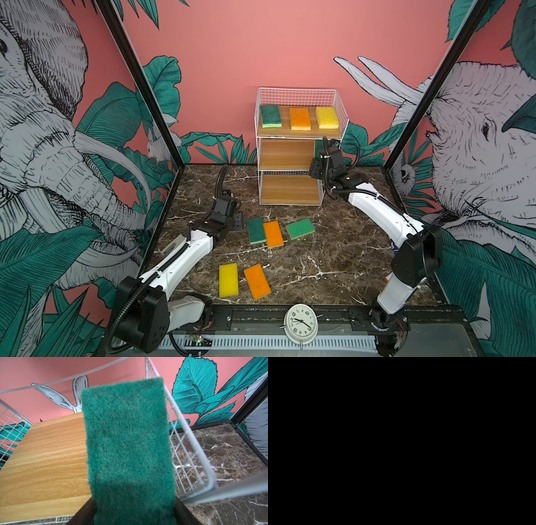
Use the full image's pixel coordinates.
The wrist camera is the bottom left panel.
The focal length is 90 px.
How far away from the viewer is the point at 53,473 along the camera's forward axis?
0.481 feet

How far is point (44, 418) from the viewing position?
0.365 metres

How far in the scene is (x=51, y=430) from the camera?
0.683 ft

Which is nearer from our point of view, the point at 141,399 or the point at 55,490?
the point at 141,399

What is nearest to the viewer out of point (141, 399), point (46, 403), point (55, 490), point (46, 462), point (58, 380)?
point (141, 399)

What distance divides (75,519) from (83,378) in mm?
336

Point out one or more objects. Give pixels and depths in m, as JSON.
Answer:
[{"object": "dark green sponge", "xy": [127, 444], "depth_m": 0.069}]

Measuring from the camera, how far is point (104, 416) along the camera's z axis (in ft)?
0.229

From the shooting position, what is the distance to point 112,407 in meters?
0.069

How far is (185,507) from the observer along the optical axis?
6.9 cm

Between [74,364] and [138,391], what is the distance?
296 mm

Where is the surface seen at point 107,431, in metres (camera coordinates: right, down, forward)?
(-0.019, -0.008, 0.070)

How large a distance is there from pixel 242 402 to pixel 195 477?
1.182 ft

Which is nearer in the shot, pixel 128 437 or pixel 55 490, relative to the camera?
pixel 128 437

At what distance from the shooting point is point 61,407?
0.339 metres

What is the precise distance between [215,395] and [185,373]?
6.52 inches

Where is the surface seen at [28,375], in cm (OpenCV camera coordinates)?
(-29.1, -17.7, 26.2)

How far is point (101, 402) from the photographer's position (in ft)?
0.228
